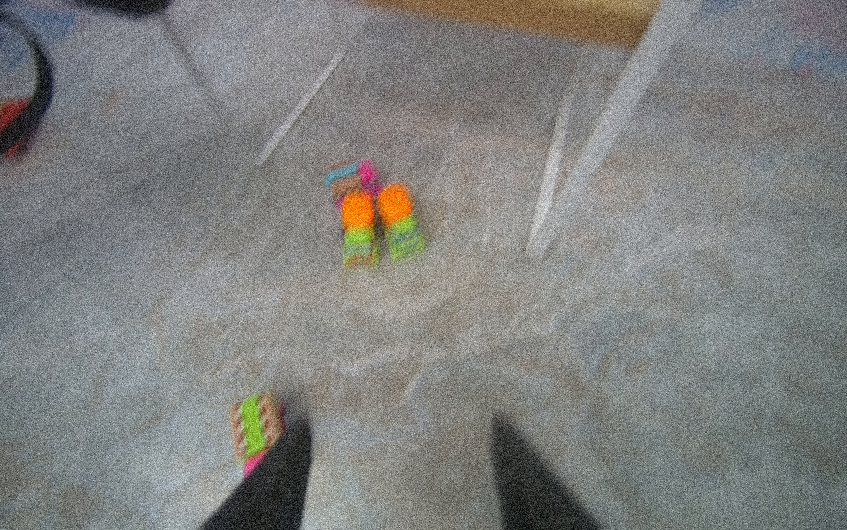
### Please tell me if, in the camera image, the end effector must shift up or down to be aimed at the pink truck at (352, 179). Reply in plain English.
Head up to aim at the pink truck at (352, 179).

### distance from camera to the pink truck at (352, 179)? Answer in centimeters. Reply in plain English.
The camera is 25.9 centimetres from the pink truck at (352, 179).

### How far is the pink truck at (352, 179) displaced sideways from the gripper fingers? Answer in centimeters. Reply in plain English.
3.9 centimetres left, more or less.

